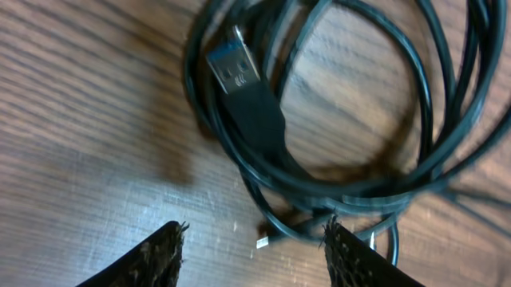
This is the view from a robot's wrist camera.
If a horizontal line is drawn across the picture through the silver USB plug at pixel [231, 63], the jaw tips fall below it.
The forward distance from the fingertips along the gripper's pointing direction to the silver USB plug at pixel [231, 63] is 15 millimetres.
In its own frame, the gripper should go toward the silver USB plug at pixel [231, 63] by 7 millimetres to the left and 59 millimetres up.
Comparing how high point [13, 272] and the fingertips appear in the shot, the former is lower.
